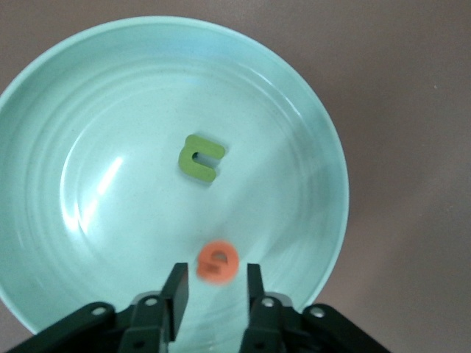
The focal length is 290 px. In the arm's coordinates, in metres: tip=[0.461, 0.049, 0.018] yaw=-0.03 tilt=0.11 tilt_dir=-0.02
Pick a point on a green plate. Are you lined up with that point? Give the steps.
Green plate: at (308, 124)
Spot straight below the gripper: (217, 270)
Offset right in the image ≈ 0.054 m
Offset up in the image ≈ 0.090 m
Image right, in the arm's axes = (cos(yaw), sin(yaw)) = (cos(-0.03), sin(-0.03)) = (1.000, -0.030)
Image up, in the arm's axes = (-sin(yaw), cos(yaw)) = (0.030, 1.000)
Move = offset right × image right + offset up × image up = 0.054 × (1.000, -0.030) + 0.090 × (0.030, 1.000) = (0.057, 0.088) m
New position = tip + move = (0.461, 0.049) + (0.057, 0.088) = (0.518, 0.137) m
Distance to move = √(0.057² + 0.088²) = 0.105 m
Lined up (within 0.02 m)? 0.105 ≥ 0.02, so no
